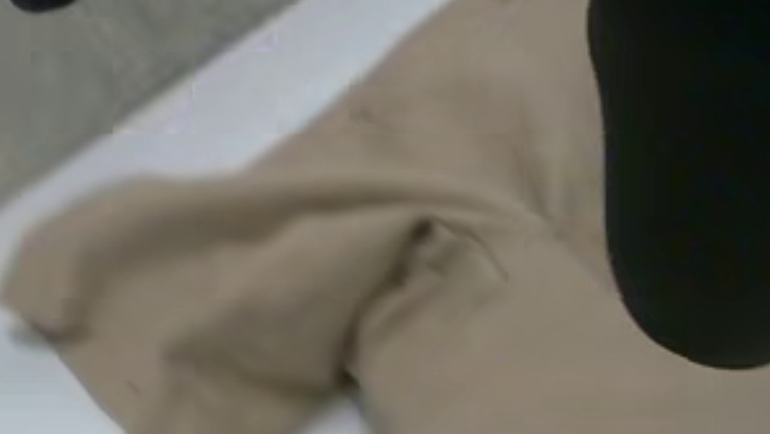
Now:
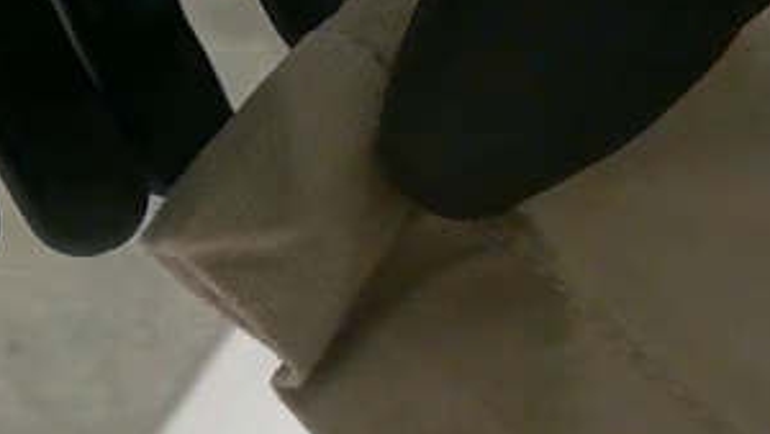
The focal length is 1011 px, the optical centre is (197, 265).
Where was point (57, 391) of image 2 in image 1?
out of view
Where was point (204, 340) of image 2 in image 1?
out of view
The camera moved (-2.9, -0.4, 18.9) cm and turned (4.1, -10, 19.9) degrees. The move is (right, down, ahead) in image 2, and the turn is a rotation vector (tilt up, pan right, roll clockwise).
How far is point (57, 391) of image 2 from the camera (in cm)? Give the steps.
Same point in image 1: out of view, so can't triangulate
Depth by eye: about 57.9 cm
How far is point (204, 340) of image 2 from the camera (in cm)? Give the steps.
Same point in image 1: out of view, so can't triangulate
Depth by eye: about 60.2 cm
